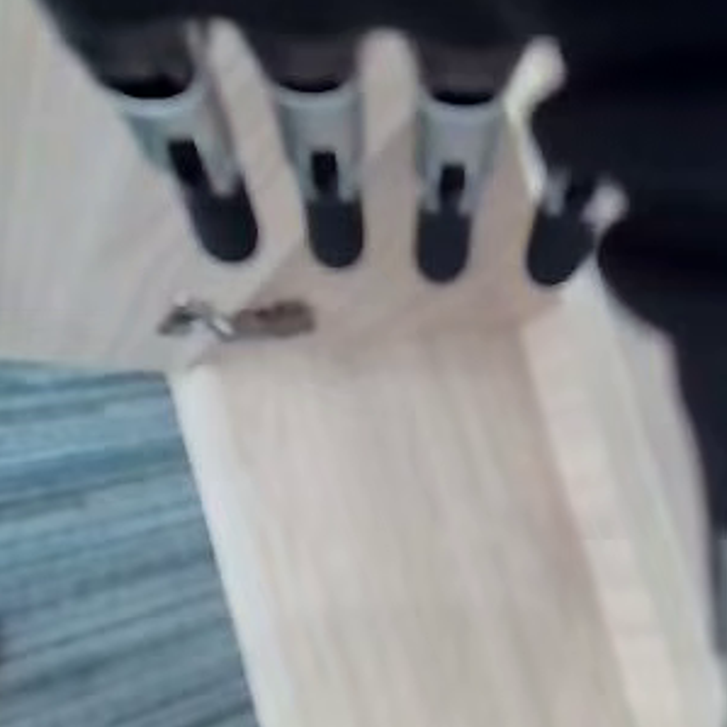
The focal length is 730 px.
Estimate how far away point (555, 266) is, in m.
0.133
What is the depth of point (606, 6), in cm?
4.8
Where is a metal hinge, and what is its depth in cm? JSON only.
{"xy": [283, 319], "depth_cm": 51.4}
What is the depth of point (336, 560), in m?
0.609
